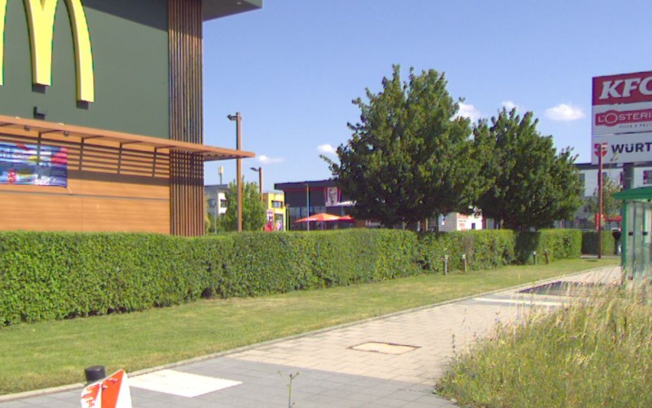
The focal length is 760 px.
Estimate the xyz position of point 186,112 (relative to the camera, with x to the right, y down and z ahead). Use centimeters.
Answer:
(-443, -276, 2392)

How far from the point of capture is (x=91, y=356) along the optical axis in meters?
8.76

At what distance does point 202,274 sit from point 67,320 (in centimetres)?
379

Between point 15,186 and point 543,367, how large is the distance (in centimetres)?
1460

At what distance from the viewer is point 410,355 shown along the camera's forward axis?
977 cm

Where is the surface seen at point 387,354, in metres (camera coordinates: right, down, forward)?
(0.77, 1.86, 9.80)

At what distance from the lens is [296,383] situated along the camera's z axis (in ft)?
25.6

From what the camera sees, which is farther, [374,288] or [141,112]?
[141,112]

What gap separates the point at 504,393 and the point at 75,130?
14.5 m

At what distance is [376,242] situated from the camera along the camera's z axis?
2167cm

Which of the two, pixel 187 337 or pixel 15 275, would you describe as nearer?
pixel 187 337

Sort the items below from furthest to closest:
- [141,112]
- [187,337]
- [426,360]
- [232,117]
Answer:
[232,117]
[141,112]
[187,337]
[426,360]

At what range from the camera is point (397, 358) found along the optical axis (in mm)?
9450

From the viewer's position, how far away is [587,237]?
42.0 m

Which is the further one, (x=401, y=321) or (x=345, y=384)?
(x=401, y=321)

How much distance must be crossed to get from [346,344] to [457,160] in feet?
45.5

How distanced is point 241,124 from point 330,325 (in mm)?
17206

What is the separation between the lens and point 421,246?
2479 cm

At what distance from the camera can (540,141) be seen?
3273 cm

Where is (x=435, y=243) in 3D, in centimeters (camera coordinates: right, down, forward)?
(347, 127, 2515)

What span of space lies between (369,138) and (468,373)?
18.1 m

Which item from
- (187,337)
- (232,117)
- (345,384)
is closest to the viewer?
(345,384)

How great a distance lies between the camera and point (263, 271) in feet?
55.5
